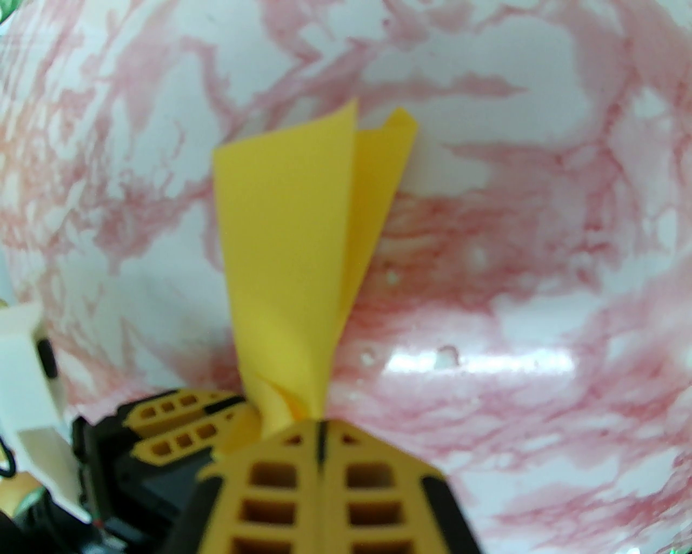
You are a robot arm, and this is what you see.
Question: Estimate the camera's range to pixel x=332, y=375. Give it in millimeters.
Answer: 149 mm

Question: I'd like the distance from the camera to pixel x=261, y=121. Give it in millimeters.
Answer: 128 mm

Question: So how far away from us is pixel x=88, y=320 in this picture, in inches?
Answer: 9.4 in

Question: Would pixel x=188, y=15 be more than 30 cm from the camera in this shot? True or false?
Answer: false

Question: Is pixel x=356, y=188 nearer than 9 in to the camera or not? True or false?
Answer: true

